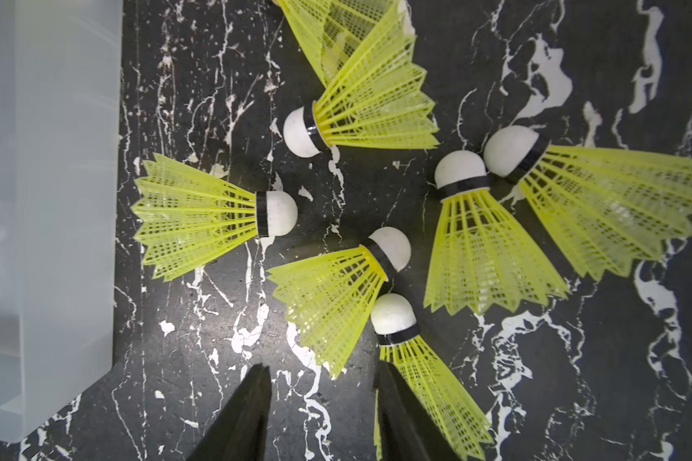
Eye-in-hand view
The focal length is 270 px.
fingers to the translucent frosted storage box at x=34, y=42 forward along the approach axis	8.5 centimetres.
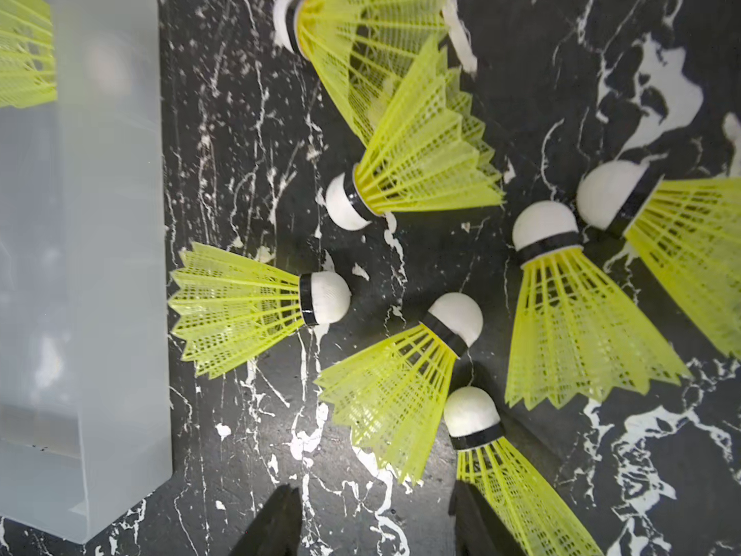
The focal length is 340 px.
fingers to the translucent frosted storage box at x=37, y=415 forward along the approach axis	13.5 centimetres.
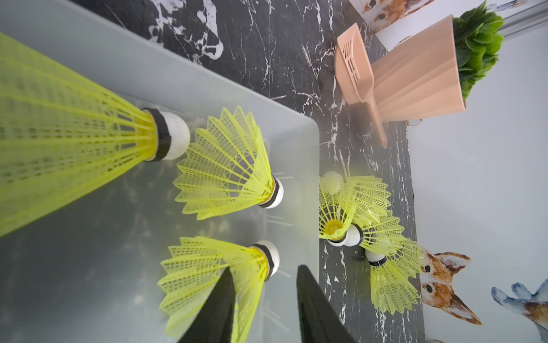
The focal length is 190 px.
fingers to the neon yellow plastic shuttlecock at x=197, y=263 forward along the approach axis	2.3 centimetres.
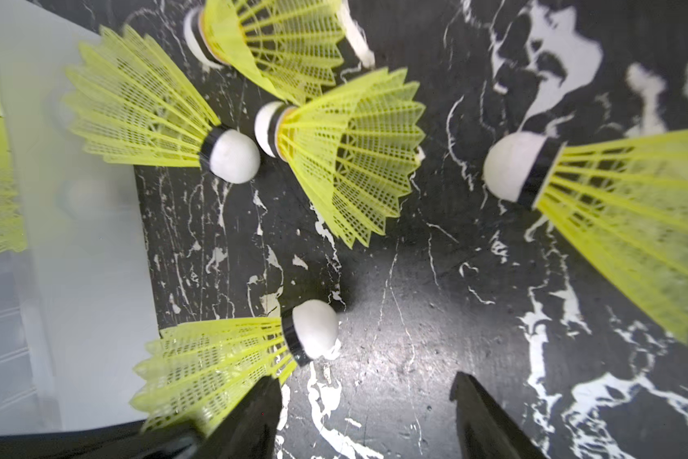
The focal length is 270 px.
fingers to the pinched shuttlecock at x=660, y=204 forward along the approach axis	1.1 centimetres.
